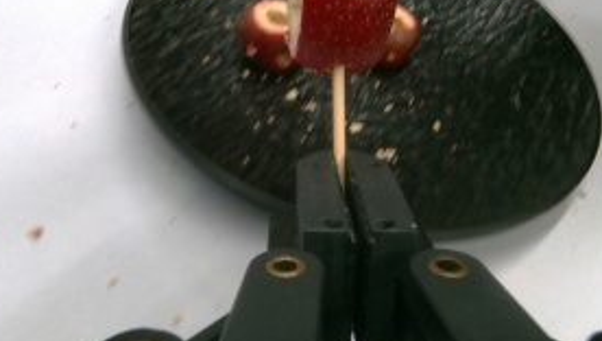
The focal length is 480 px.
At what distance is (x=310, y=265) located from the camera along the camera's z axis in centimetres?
6.6

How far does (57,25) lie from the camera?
0.216 m

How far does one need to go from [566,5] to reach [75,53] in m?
0.285

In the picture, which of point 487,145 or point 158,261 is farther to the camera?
point 487,145

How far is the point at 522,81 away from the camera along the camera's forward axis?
218mm

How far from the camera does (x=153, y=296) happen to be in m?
0.148

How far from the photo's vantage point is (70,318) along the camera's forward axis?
0.140 metres

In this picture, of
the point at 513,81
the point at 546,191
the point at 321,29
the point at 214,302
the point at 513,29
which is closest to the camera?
the point at 321,29

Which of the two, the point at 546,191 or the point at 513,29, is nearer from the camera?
the point at 546,191

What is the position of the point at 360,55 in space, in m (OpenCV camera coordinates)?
(0.011, -0.022, 0.091)

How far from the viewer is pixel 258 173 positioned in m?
0.158

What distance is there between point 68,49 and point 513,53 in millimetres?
207

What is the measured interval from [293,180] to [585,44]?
0.701 ft

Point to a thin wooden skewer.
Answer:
(339, 121)

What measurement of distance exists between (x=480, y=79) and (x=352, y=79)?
6.2cm

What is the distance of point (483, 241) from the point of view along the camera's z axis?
0.589ft

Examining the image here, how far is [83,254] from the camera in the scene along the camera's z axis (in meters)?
0.153

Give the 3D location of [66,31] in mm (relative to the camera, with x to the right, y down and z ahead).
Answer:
(-108, -64, 214)
